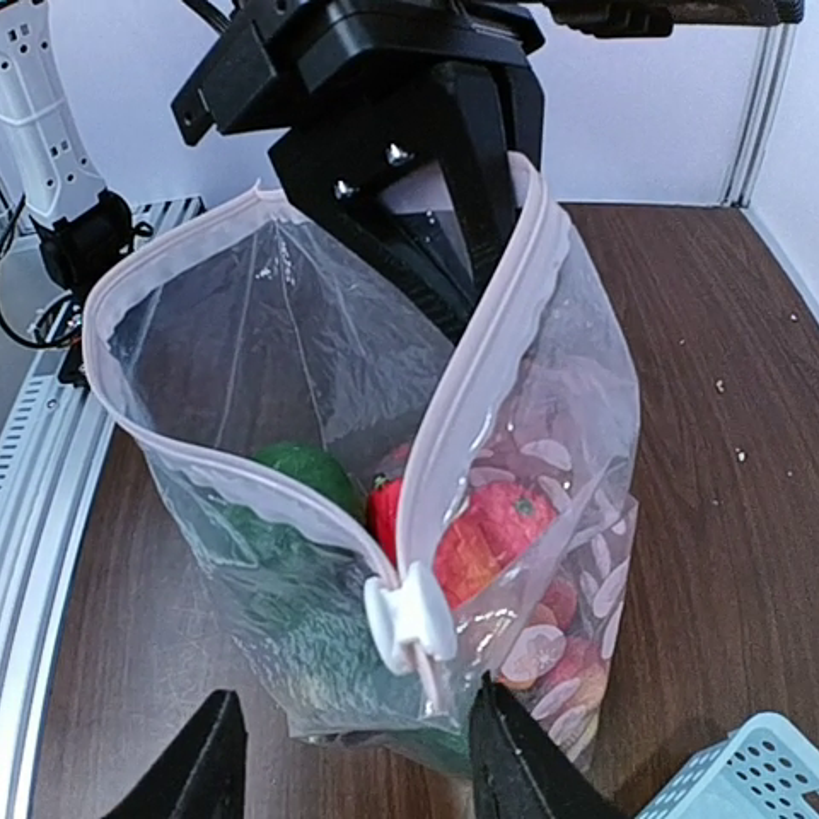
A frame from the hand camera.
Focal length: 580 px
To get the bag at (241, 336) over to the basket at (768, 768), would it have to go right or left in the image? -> right
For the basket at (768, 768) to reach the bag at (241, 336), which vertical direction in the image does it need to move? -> up
